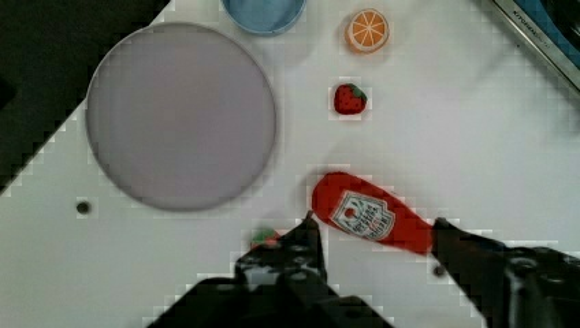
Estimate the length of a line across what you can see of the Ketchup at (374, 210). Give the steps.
Physical size ~ 6.9 cm
Endpoints: (365, 238), (382, 189)
Apparent size = sqrt((382 - 365)**2 + (238 - 189)**2) = 52 px
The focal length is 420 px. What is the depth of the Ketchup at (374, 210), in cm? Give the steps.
Distance = focal length * physical size / apparent size = 420 * 6.9 / 52 = 55.7 cm
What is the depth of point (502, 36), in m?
0.603
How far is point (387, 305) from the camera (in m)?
0.591
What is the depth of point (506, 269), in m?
0.123
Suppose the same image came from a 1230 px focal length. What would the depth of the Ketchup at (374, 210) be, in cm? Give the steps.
Distance = focal length * physical size / apparent size = 1230 * 6.9 / 52 = 163.2 cm
